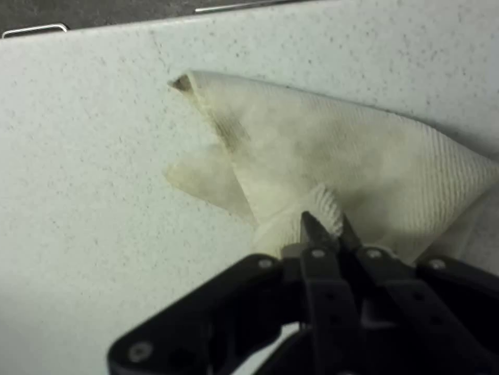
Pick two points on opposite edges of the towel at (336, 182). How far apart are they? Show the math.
Actual span ~ 17.9 cm
Endpoints: (193, 152), (478, 213)
Span in pixels = sqrt((478 - 193)**2 + (213 - 152)**2) = 291 px
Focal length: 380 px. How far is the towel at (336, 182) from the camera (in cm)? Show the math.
Depth = focal length * actual span / span in pixels = 380 * 17.9 / 291 = 23.4 cm
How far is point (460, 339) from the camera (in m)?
0.081
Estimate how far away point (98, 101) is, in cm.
28.7
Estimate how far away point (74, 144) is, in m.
0.315
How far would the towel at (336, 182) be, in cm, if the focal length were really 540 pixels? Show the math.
Depth = focal length * actual span / span in pixels = 540 * 17.9 / 291 = 33.2 cm
